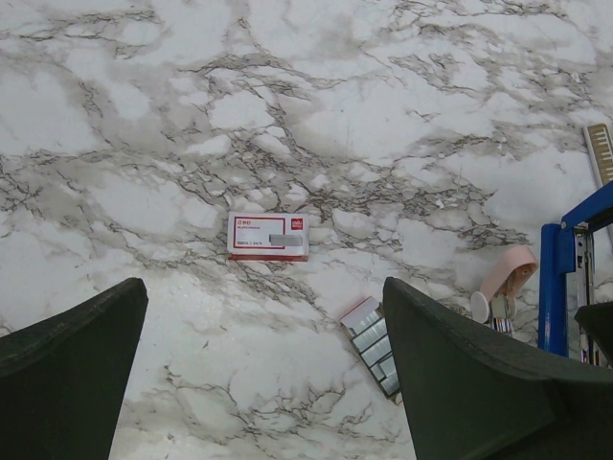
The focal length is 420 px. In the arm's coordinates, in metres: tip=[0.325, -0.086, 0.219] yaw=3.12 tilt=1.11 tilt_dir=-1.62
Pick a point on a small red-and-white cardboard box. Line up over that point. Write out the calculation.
Small red-and-white cardboard box: at (266, 237)
Spot straight below the gripper: (254, 316)
Gap right in the picture ≈ 0.010 m
Gap up in the picture ≈ 0.064 m
Picture right, in the arm's axes = (cos(yaw), sin(yaw)) = (cos(3.12), sin(3.12)) = (-1.000, 0.022)
Picture up, in the arm's axes = (-sin(yaw), cos(yaw)) = (-0.022, -1.000)
Move = gap right × picture right + gap up × picture up = 0.010 × (-1.000, 0.022) + 0.064 × (-0.022, -1.000) = (-0.011, -0.064) m
New position = tip + move = (0.325, -0.086) + (-0.011, -0.064) = (0.314, -0.150) m
Length of the move = √((-0.011)² + (-0.064)²) = 0.065 m
Already lined up (within 0.02 m)? 0.065 ≥ 0.02, so no
